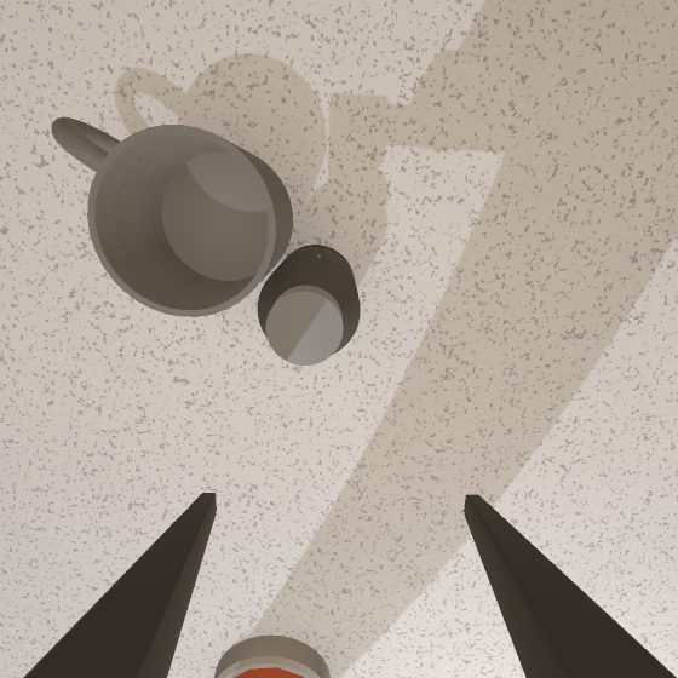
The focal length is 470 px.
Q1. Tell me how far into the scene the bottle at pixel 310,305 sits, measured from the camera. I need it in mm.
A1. In this image, the depth of the bottle at pixel 310,305 is roughly 181 millimeters.

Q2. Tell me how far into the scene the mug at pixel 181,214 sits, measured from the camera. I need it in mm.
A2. In this image, the depth of the mug at pixel 181,214 is roughly 265 millimeters.

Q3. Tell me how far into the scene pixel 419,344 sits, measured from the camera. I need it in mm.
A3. In this image, the depth of pixel 419,344 is roughly 291 millimeters.

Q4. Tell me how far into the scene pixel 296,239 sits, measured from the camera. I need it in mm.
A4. In this image, the depth of pixel 296,239 is roughly 273 millimeters.

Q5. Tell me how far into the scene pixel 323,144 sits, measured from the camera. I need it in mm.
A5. In this image, the depth of pixel 323,144 is roughly 259 millimeters.

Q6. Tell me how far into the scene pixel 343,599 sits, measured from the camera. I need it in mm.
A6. In this image, the depth of pixel 343,599 is roughly 346 millimeters.

